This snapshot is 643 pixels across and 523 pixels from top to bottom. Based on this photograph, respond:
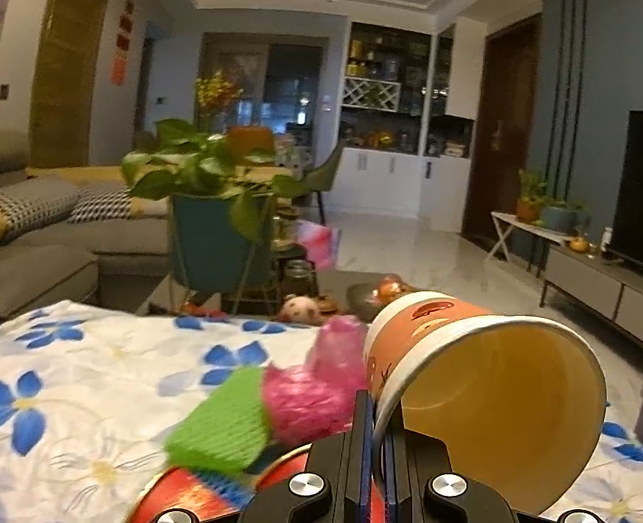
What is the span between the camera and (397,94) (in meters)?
4.57

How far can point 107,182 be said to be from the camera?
1998 millimetres

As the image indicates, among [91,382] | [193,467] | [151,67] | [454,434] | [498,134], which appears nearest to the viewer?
[454,434]

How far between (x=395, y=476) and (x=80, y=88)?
353.8cm

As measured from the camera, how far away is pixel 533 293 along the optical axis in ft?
8.02

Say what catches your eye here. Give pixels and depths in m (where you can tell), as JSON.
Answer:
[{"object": "orange paper cup", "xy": [488, 385], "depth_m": 0.143}, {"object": "potted plant", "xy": [210, 183]}, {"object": "floral tablecloth", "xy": [1, 413]}, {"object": "grey sofa", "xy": [1, 283]}]

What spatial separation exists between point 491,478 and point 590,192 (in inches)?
108.30

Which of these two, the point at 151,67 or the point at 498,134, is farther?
the point at 151,67

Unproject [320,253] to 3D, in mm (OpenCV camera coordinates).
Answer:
(-4, -41, 2166)

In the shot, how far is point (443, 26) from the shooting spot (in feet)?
13.37

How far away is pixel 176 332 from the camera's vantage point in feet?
1.52

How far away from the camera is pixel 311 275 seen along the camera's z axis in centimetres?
96.5

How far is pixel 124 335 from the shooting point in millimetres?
428

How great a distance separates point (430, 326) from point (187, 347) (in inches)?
14.70

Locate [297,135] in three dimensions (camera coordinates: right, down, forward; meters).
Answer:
(-0.303, -1.442, 4.743)

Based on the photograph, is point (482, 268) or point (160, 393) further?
point (482, 268)

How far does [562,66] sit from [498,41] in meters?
1.31

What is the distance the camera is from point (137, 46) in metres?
3.56
